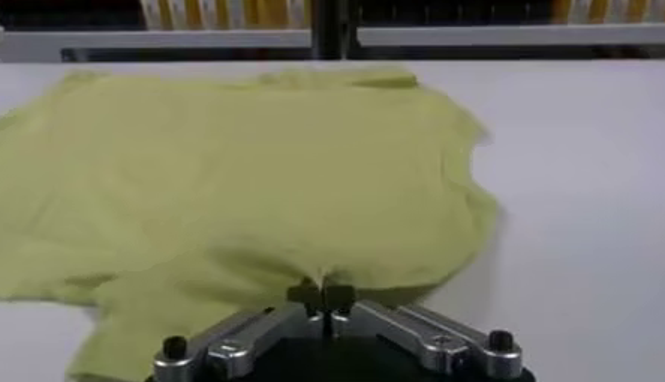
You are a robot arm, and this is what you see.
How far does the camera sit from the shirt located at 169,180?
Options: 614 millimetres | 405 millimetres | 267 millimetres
405 millimetres
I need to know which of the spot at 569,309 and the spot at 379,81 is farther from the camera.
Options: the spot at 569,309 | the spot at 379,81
the spot at 379,81
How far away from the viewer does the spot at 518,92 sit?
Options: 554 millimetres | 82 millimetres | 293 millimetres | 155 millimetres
554 millimetres
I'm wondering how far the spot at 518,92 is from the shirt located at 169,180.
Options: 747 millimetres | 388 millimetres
388 millimetres
